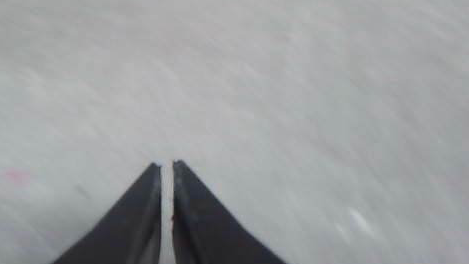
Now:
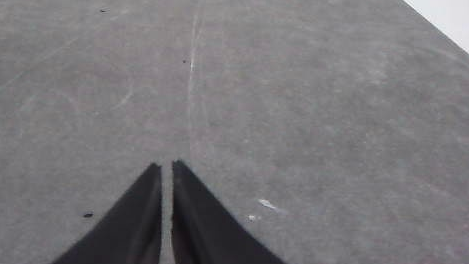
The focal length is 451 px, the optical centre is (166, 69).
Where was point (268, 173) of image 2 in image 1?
[364, 186]
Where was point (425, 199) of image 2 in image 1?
out of view
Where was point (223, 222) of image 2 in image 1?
on the gripper
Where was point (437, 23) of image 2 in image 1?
out of view
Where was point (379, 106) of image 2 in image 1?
out of view
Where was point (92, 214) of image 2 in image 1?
hidden
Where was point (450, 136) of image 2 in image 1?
out of view
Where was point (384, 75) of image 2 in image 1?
out of view
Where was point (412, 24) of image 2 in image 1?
out of view
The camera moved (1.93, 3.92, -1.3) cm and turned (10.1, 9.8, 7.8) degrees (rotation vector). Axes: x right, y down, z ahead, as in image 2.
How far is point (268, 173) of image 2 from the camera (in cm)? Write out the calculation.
Same point in image 1: (364, 186)
Lens distortion: small
Without the rotation = (364, 186) rotated by (-10.1, -9.8, -7.8) degrees = (305, 242)
Disparity in y = 242 - 173 = 69 px
Pixels from centre = 242 - 69 = 173 px
Depth = (focal length * move down - pixels from centre * move ahead) / disparity = (451 * 3.92 - 173 * (-1.3)) / 69 = (1767.92 - (-224.9)) / 69 = 1992.82 / 69 = 28.9 cm
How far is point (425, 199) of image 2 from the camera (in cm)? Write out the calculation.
Same point in image 1: out of view, so can't triangulate
Depth by eye ≈ 28.7 cm
